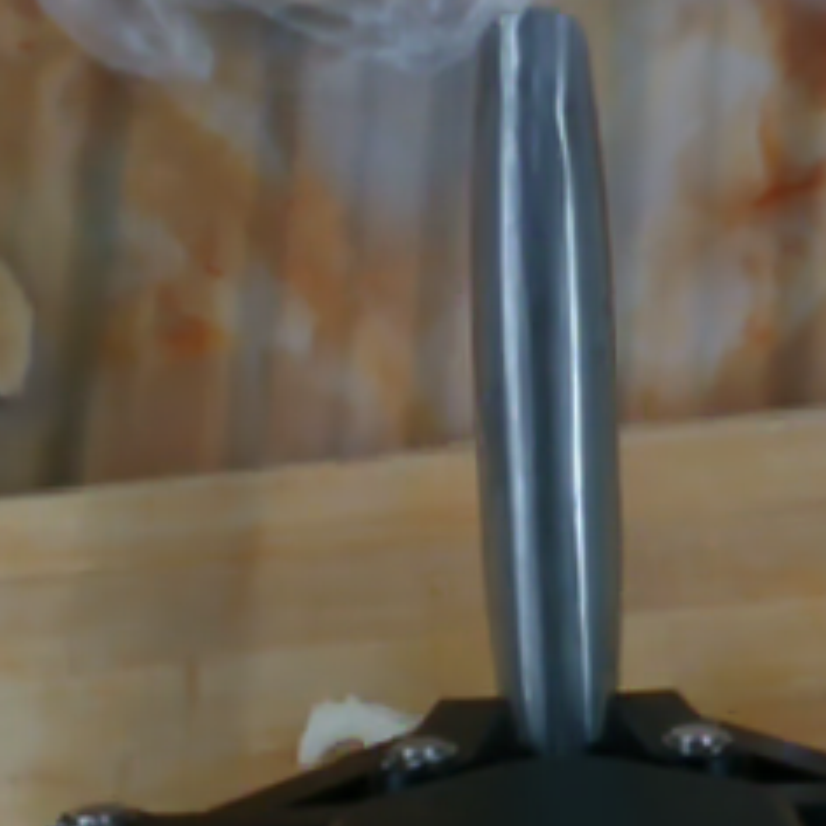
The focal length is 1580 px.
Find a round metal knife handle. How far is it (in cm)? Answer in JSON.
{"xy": [540, 187], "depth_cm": 16.2}
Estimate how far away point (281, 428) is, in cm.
35.5
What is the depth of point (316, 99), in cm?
37.0
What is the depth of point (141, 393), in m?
0.359
